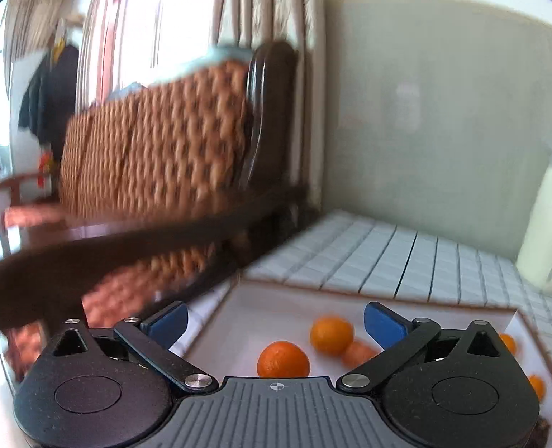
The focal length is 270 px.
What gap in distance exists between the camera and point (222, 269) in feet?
1.678

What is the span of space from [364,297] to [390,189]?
15.42 inches

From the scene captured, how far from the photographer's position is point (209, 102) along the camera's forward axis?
0.544m

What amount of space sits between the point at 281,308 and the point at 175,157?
1.583ft

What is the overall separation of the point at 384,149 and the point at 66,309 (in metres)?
0.628

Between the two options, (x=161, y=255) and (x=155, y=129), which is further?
(x=155, y=129)

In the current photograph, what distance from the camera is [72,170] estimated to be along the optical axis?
3.602 feet

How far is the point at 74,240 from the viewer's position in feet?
0.668

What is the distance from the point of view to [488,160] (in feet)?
1.369

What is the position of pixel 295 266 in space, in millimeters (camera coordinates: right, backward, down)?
(29, -385, 62)

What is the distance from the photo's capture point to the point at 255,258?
51.9 cm

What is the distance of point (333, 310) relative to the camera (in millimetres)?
253

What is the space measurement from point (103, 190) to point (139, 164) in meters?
0.284

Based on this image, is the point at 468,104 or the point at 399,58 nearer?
the point at 468,104

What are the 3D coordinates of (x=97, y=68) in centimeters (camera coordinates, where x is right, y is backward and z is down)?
(-111.9, -119.8, -100.3)

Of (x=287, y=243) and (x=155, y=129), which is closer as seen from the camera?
(x=287, y=243)

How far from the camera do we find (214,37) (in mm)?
611

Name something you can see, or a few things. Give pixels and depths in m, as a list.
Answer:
- white tray [349,296]: 0.250 m
- reddish fruit [358,353]: 0.196 m
